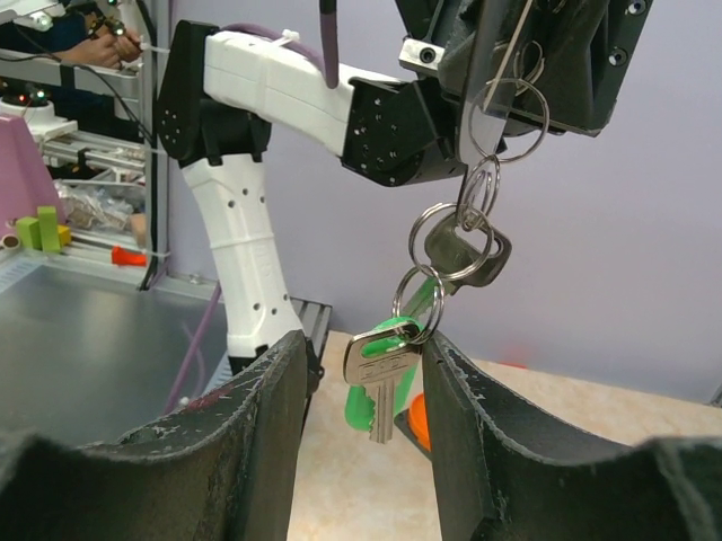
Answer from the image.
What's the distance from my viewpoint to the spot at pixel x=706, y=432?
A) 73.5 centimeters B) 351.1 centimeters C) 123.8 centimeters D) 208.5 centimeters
A
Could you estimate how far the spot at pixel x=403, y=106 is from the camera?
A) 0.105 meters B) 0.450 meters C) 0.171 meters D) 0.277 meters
D
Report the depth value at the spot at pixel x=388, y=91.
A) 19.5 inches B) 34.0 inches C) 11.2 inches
C
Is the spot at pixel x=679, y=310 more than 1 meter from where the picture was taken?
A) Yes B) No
B
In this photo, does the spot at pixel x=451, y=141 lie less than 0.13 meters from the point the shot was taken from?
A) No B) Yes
A
